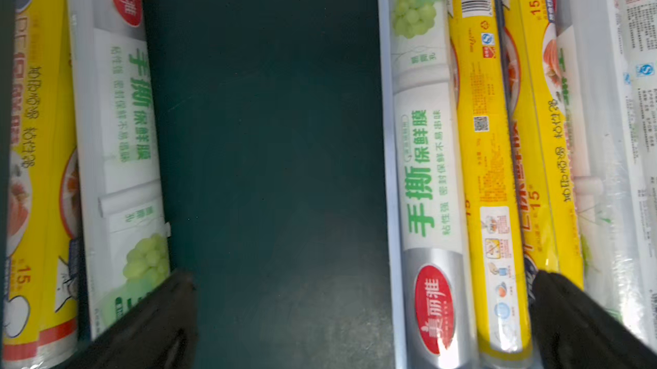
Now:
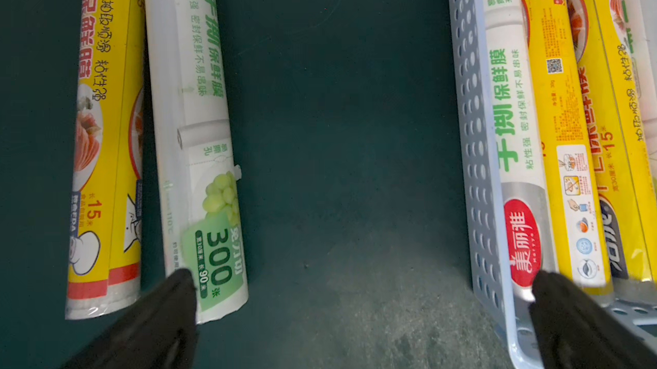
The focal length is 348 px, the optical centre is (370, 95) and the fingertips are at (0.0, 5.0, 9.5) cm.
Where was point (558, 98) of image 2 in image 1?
[483, 157]
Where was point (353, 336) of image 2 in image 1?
out of view
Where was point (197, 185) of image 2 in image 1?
[118, 252]
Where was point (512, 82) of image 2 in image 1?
[432, 144]
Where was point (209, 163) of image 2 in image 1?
[131, 229]
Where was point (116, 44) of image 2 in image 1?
[45, 110]
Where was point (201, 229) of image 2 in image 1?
[121, 296]
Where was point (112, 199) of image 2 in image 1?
[41, 264]
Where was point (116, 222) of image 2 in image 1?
[46, 285]
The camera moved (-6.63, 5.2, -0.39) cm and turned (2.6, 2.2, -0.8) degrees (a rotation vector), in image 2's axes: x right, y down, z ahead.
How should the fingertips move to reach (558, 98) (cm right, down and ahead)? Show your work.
Match in image 1: (483, 157)
Lens distortion: small
Corrected for the turn = (483, 157) rotated by (-2.6, -2.2, 0.8) degrees = (468, 174)
Disparity in x = 468 - 558 = -90 px
Pixels from centre = 468 - 370 = 98 px
Depth = (focal length × move right - pixels from centre × move ahead) / disparity = (348 × (-6.63) - 98 × (-0.39)) / (-90) = (-2307.24 - (-38.22)) / (-90) = -2269.02 / (-90) = 25.2 cm
Right of the camera = (x - centre x) × depth / focal length = (558 - 370) × 25.2 / 348 = 13.6 cm
Down from the camera = (y - centre y) × depth / focal length = (98 - 95) × 25.2 / 348 = 0.2 cm
From the fingertips = (right, down, depth) - fingertips = (13.6, 0.2, 25.2) - (0.0, 5.0, 9.5) = (13.6, -4.8, 15.7) cm
Between the fingers? no
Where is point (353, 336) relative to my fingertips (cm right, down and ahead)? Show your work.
Match in image 1: out of view, so can't triangulate
Estimated depth ≈ 25.2 cm
Right of the camera ≈ -1.2 cm
Down from the camera ≈ 16.4 cm
From the fingertips = (right, down, depth) - fingertips = (-1.2, 16.4, 25.2) - (0.0, 5.0, 9.5) = (-1.2, 11.4, 15.7) cm
Between the fingers? no
